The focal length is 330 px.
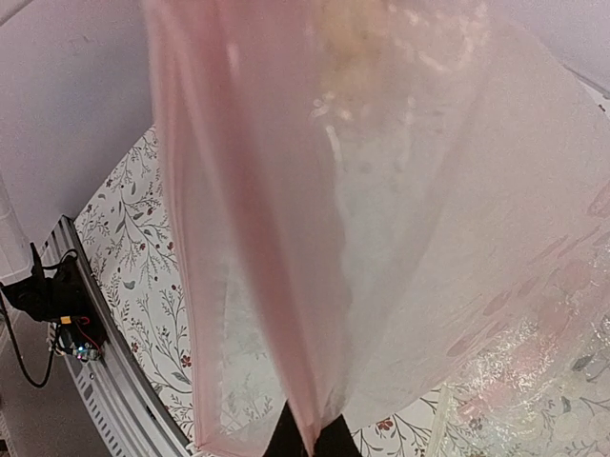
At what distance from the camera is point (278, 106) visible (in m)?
0.327

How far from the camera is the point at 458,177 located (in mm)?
322

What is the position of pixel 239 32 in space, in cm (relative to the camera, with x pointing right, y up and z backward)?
(-7.8, 22.7, -32.8)

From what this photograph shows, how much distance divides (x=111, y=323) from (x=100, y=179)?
323mm

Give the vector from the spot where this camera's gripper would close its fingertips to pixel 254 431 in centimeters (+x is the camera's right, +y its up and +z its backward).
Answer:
(-5.5, -16.3, -19.9)

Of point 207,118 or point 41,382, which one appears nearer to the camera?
point 207,118

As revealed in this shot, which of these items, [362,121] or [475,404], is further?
[362,121]

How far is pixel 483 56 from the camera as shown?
35.2cm

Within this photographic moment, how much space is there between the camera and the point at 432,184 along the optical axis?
321mm

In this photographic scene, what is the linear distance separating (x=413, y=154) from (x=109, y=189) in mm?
508

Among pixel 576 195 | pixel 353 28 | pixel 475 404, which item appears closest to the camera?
pixel 475 404

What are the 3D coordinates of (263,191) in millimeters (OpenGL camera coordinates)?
(-41, 34, -310)

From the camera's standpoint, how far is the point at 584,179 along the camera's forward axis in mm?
288

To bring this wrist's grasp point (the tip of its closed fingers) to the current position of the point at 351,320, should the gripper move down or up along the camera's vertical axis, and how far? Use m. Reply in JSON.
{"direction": "down", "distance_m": 0.035}

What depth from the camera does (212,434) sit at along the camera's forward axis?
30.1 centimetres

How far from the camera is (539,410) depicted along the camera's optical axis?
8.60 inches

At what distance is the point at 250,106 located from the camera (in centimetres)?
32.1

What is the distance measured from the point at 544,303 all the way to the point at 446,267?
0.375ft

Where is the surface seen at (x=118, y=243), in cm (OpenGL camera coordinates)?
(-29.7, -2.6, -45.5)

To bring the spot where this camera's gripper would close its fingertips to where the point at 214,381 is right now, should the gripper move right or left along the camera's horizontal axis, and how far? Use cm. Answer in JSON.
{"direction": "left", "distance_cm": 10.3}

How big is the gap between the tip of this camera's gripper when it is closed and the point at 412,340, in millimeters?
221

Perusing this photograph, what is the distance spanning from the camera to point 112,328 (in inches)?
15.72

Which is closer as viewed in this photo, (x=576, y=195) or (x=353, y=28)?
(x=576, y=195)

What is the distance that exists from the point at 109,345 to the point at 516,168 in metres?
0.583

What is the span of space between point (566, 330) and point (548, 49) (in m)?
0.403

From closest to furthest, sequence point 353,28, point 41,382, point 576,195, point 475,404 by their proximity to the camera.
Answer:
point 475,404 < point 576,195 < point 353,28 < point 41,382

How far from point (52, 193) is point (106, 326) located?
31.3 centimetres
